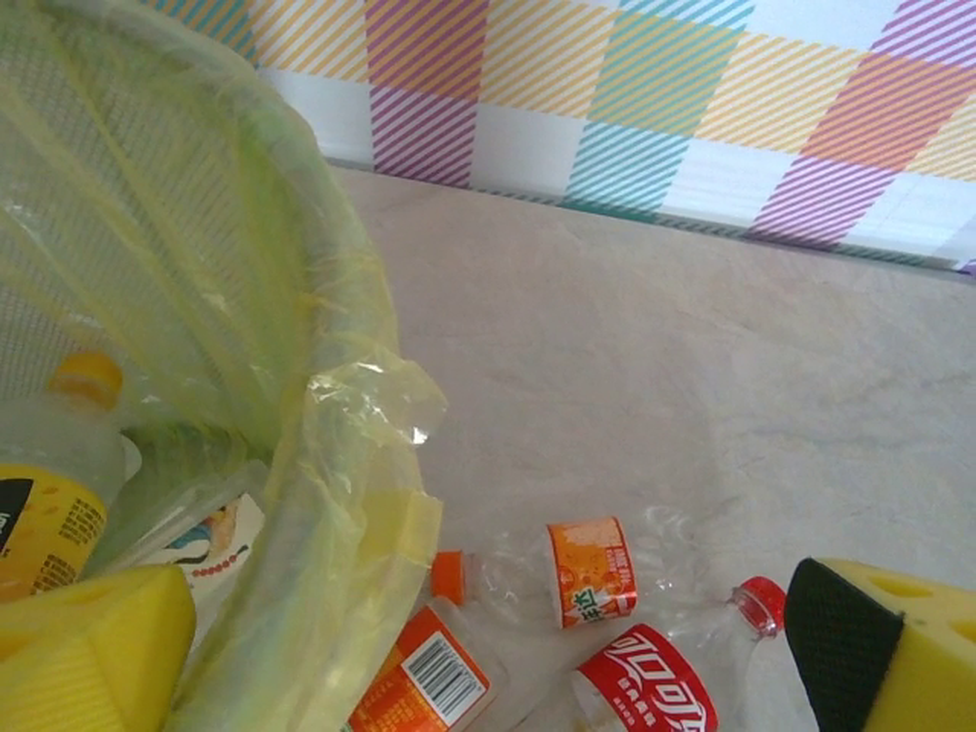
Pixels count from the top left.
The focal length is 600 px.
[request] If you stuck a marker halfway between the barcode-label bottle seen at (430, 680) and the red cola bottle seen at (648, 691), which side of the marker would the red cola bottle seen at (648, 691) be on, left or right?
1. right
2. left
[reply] 1
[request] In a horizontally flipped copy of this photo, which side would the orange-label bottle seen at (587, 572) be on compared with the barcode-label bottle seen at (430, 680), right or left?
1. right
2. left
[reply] 2
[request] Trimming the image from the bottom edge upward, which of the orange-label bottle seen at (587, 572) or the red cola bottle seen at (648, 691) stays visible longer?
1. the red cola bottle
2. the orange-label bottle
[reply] 2
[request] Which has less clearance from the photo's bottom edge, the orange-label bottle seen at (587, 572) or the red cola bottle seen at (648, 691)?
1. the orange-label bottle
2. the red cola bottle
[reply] 2
